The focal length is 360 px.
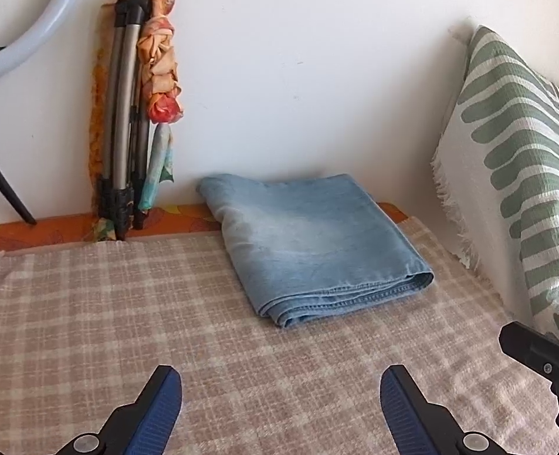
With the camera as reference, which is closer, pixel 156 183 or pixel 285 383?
pixel 285 383

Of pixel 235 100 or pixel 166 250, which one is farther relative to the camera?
pixel 235 100

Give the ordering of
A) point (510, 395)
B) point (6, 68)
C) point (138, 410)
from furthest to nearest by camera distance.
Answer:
point (510, 395) → point (6, 68) → point (138, 410)

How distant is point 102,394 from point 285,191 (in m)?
0.394

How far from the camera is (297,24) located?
0.463 metres

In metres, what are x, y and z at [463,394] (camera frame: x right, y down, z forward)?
(0.204, 0.176, 0.329)

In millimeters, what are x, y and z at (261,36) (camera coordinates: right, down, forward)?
(-25, -267, 455)

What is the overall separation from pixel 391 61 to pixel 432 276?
0.366m

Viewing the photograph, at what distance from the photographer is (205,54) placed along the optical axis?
0.439 m

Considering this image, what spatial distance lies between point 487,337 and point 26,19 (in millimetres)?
717

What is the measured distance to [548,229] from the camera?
1.544 ft

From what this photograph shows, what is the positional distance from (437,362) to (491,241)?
0.969 ft

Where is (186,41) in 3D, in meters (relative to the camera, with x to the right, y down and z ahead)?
(-0.119, -0.246, 0.418)

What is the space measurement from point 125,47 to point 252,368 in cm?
36.2

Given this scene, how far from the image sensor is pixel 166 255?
1.417ft

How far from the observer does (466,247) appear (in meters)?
0.588

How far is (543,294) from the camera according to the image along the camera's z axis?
0.454 meters

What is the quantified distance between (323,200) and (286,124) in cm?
13.2

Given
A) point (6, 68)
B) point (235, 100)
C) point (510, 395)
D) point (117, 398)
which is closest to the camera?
point (117, 398)

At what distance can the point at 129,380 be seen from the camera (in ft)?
0.899

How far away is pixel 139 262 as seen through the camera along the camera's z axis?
0.411 meters

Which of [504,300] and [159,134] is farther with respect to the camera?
[504,300]

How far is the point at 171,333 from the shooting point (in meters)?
0.331
